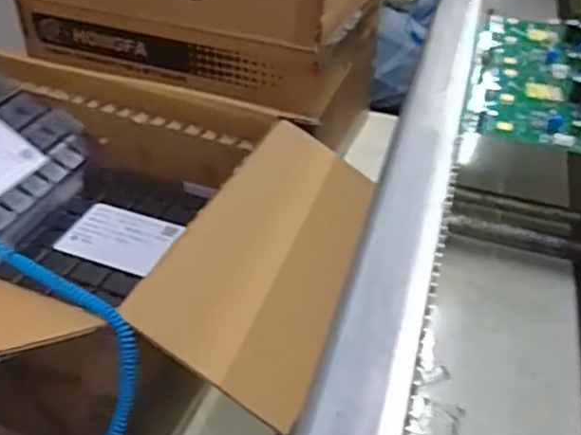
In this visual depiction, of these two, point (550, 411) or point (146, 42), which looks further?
point (146, 42)

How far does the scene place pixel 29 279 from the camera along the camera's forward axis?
1.333 ft

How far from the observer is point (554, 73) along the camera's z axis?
631 millimetres

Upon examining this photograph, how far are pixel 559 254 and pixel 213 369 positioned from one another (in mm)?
318

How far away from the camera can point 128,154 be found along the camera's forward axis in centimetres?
66.3

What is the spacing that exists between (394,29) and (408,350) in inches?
31.55

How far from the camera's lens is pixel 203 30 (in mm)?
718

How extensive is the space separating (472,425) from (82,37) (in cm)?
62.8

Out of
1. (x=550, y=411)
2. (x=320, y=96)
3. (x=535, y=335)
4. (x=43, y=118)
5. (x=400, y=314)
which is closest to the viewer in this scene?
(x=400, y=314)

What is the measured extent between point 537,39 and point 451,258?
0.295 metres

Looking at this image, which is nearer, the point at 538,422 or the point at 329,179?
the point at 538,422

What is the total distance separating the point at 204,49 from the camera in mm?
729

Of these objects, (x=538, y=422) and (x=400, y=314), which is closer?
(x=400, y=314)

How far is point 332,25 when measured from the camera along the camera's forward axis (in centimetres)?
68.2

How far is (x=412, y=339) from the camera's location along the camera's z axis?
358 millimetres

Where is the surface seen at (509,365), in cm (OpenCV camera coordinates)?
(16.1, 10.9, 48.2)

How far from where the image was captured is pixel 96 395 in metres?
0.461

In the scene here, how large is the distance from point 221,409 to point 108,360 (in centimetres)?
18.4

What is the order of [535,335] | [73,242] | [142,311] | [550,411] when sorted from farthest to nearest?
[73,242]
[535,335]
[550,411]
[142,311]

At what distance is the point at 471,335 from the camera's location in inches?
19.66

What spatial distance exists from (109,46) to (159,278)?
0.449 meters

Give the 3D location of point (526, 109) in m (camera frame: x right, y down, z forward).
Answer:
(0.211, -0.097, 0.583)

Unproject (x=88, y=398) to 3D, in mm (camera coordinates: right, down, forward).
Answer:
(-147, 132, 468)
